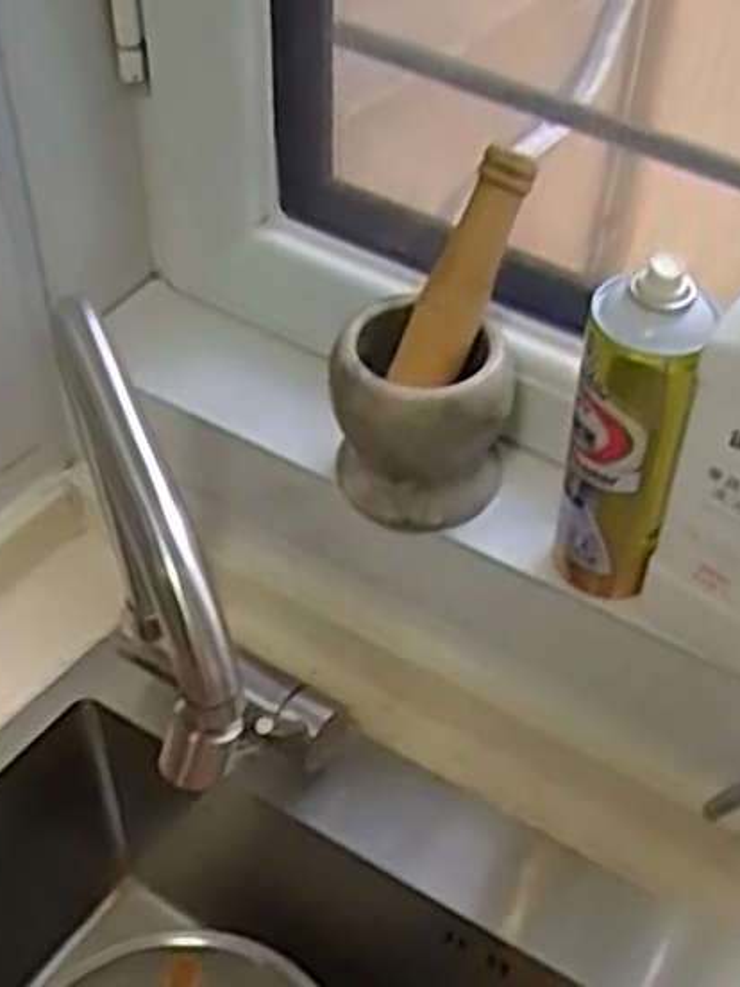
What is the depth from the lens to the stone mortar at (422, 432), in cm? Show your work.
Opposite edges: (416, 294), (416, 533)
True span across the view ≈ 14.1 cm
Span in the image = 533 - 294 = 239 px
Focal length ≈ 1170 px
Distance from the camera = focal length * true span / span in the image = 1170 * 14.1 / 239 = 69.0 cm
